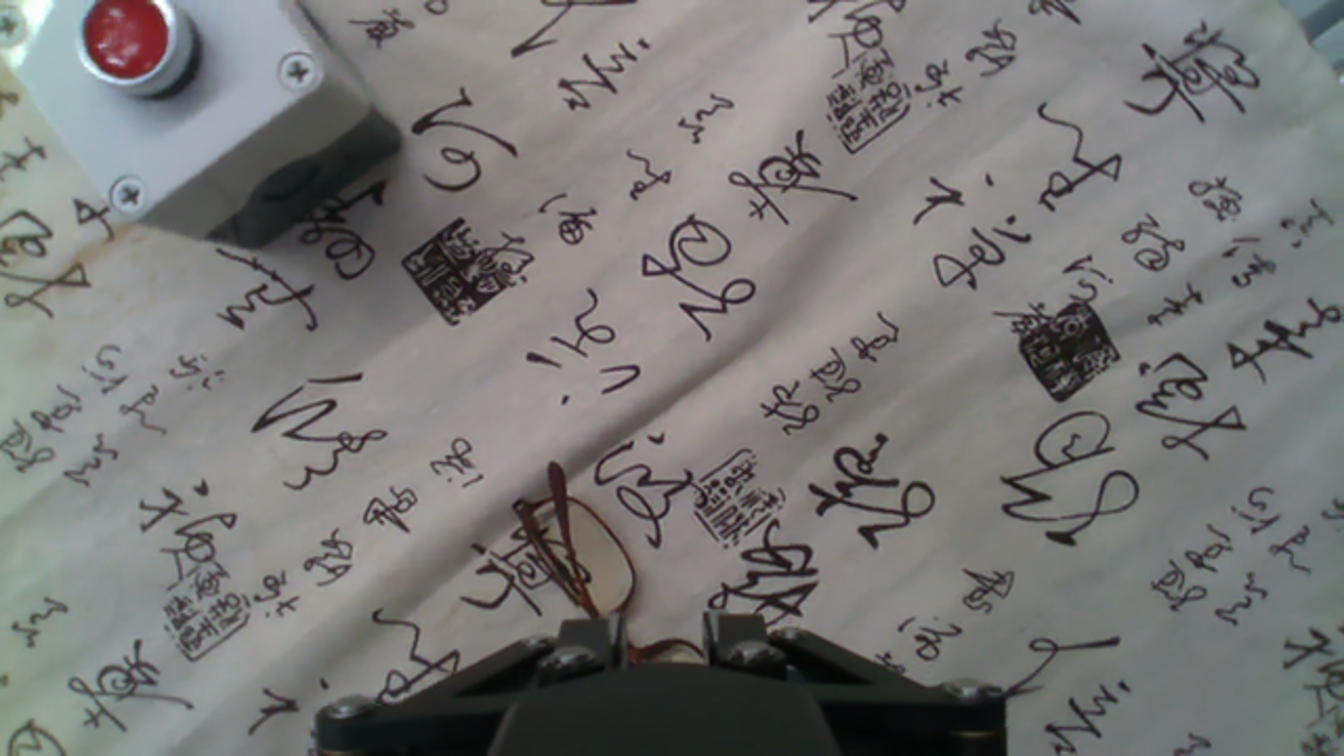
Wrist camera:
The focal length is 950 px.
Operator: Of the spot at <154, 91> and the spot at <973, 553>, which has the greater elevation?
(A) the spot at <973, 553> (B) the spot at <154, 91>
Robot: (B) the spot at <154, 91>
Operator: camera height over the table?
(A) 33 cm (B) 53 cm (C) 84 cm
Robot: (A) 33 cm
